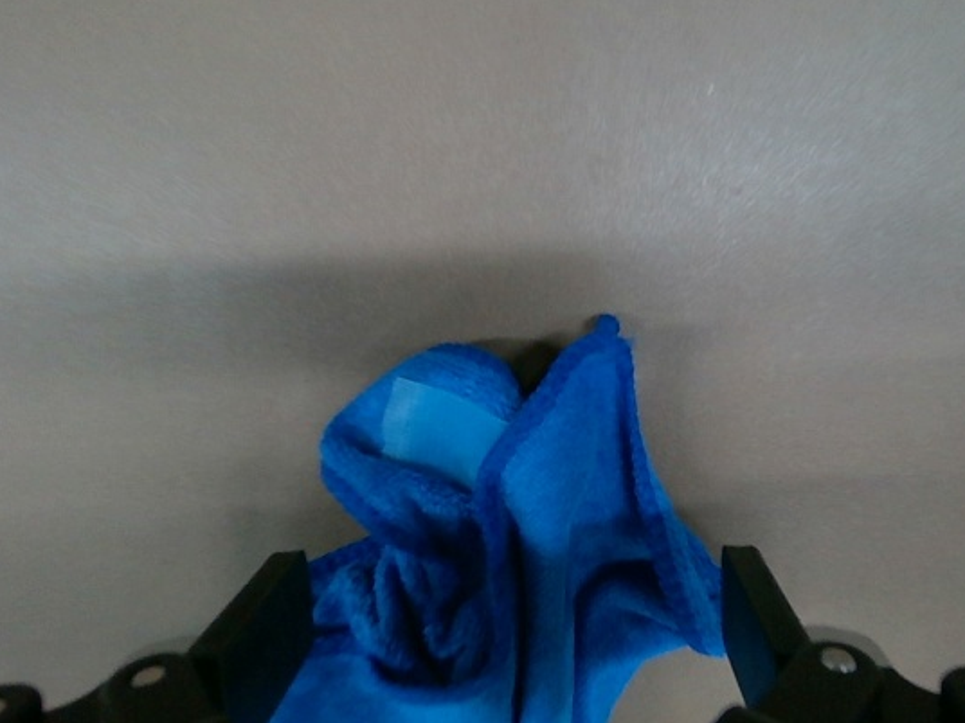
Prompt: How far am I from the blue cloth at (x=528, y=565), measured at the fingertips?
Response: 0.019 meters

